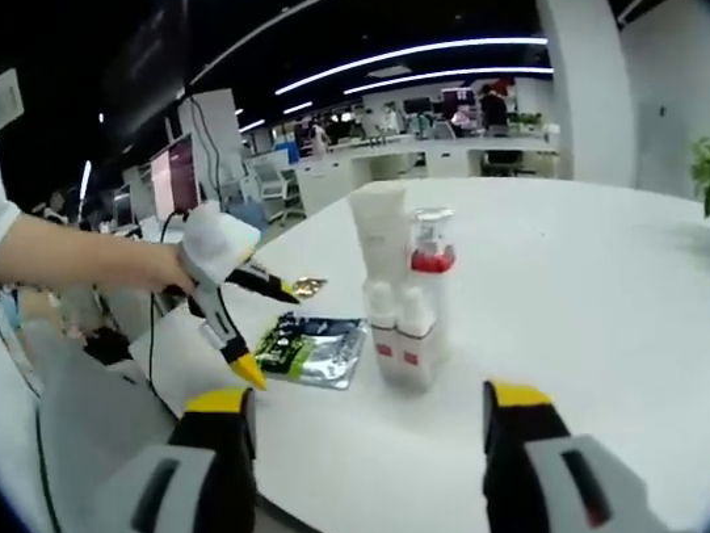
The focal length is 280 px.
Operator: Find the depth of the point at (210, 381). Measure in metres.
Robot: It's about 0.322 metres away.
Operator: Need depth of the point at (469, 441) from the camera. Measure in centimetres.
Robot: Estimated at 19.1 centimetres.
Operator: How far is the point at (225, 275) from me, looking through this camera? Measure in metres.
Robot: 0.260 metres, roughly.
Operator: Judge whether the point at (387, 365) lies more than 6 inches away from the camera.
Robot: yes
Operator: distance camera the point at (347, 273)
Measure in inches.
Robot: Maybe 20.4 inches.
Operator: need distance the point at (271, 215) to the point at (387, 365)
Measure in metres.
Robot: ~3.611 metres
